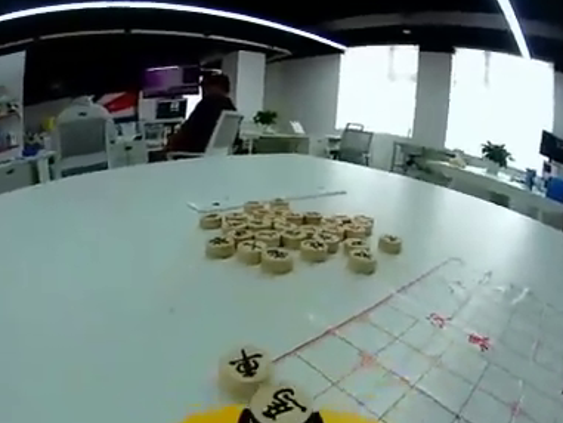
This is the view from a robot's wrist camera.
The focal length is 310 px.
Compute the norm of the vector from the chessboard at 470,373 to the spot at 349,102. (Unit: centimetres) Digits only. 588.7
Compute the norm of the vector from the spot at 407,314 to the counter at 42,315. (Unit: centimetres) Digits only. 26.6
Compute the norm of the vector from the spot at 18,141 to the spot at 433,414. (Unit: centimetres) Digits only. 391.7
